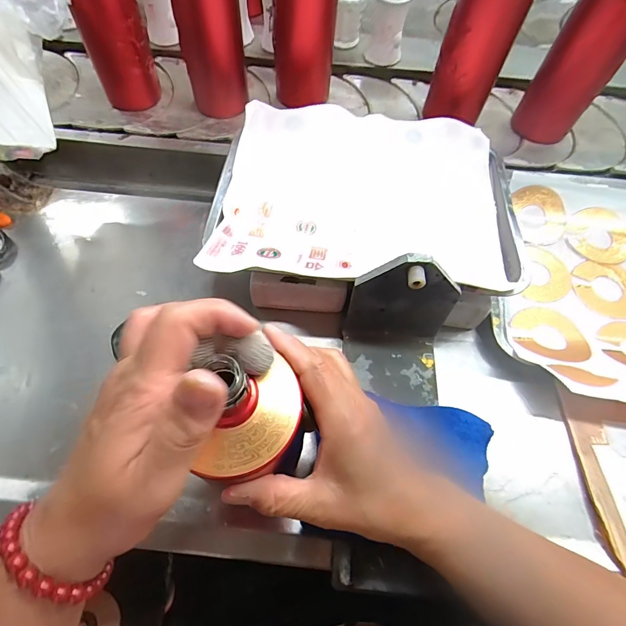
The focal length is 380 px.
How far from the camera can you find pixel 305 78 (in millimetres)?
571

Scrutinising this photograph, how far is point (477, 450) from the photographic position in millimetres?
330

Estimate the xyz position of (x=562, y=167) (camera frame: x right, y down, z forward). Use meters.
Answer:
(0.354, -0.204, 0.572)

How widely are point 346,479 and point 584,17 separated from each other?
2.006 ft

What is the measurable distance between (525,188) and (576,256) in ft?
0.387

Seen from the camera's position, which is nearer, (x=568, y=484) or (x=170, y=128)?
(x=568, y=484)

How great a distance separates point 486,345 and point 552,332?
2.77 inches

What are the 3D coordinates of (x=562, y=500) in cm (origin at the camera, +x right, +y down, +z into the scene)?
(23.3, 17.7, 35.4)

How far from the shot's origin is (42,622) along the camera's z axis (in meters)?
0.154

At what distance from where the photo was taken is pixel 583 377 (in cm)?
38.8

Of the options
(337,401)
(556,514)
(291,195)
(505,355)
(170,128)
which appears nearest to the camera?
(337,401)

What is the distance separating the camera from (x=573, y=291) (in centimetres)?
48.6

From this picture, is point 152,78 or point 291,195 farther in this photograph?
point 152,78

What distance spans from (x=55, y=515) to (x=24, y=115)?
1.534ft

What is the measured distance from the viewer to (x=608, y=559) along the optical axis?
32.9 cm

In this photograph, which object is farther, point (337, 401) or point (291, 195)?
point (291, 195)

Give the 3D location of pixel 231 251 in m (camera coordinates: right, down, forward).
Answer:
(-0.088, -0.064, 0.407)

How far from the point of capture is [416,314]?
0.396 meters

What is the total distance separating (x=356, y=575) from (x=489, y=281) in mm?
320

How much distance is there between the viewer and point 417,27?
0.741 metres

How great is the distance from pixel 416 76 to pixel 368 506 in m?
0.687

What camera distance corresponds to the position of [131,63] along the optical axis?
540mm

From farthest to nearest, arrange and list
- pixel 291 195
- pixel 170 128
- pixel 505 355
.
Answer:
pixel 170 128 → pixel 291 195 → pixel 505 355
